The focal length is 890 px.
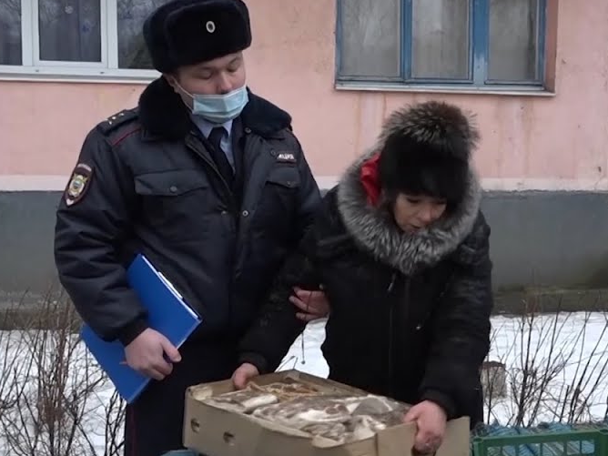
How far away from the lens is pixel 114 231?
7.39ft

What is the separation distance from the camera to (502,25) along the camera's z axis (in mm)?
8394

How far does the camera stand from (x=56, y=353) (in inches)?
138

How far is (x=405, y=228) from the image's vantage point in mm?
2101

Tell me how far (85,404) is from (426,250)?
2.01m

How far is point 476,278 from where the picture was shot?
2118 mm

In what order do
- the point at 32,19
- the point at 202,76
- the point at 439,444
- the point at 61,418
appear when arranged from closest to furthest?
the point at 439,444 → the point at 202,76 → the point at 61,418 → the point at 32,19

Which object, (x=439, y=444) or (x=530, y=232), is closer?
(x=439, y=444)

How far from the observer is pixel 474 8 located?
325 inches

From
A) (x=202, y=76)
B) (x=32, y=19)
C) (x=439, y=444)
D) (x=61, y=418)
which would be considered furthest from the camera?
(x=32, y=19)

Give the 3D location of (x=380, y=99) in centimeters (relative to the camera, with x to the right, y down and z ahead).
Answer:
(69, -115, 798)

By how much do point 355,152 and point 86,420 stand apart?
4.68m

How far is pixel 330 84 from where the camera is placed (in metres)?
7.88

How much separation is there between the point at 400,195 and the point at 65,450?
195 cm

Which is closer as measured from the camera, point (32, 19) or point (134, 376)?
point (134, 376)

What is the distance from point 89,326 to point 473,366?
94 cm

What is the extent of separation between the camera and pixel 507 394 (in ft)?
13.2

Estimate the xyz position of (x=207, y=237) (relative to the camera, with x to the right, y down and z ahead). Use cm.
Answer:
(-24, 2, 226)

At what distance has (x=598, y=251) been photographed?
830 centimetres

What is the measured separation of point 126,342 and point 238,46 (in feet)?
2.53

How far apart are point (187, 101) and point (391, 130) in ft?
1.80

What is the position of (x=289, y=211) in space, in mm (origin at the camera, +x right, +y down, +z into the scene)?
(-36, -43, 2389)

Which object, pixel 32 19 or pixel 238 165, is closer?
pixel 238 165
